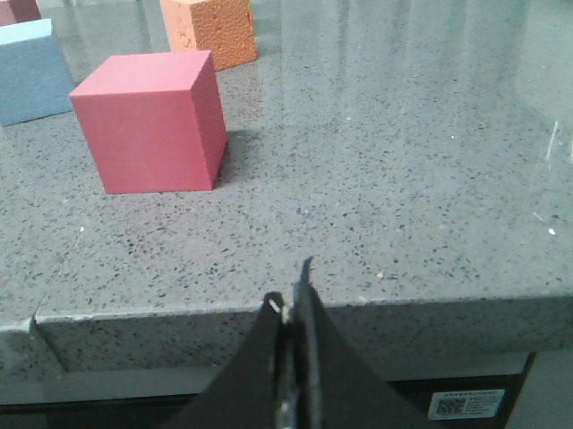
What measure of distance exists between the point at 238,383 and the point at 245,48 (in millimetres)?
383

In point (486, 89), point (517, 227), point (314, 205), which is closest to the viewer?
point (517, 227)

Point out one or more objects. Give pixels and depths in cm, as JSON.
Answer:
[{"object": "red cube", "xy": [151, 121], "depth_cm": 22.5}]

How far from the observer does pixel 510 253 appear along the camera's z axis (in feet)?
0.63

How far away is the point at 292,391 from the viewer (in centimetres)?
10.1

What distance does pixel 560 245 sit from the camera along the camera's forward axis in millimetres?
193

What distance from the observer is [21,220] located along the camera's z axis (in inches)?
9.47

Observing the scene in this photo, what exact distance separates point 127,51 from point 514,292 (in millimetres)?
449

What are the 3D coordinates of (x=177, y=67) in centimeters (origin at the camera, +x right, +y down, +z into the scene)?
(-5.8, -7.5, 24.1)

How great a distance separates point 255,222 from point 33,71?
23.7 cm

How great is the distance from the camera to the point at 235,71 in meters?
0.41

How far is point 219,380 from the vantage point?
0.07m

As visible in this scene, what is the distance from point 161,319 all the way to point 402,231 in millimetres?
114

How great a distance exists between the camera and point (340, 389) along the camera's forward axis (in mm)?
71

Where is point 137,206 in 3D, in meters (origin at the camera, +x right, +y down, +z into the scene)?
(-0.080, 0.001, 0.243)

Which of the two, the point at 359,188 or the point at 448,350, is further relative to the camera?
the point at 359,188

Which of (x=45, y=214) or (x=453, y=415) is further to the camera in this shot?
(x=45, y=214)

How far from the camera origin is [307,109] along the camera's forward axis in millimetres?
325
